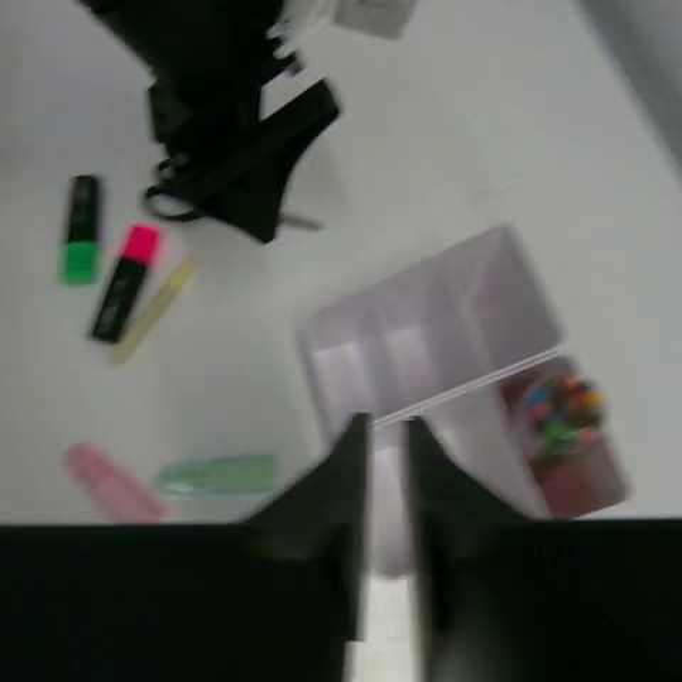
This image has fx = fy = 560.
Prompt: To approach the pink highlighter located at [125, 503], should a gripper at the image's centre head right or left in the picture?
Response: left

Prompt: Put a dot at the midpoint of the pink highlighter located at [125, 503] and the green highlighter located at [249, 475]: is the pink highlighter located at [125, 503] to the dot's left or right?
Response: left

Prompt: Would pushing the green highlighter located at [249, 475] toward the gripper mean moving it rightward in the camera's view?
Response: yes

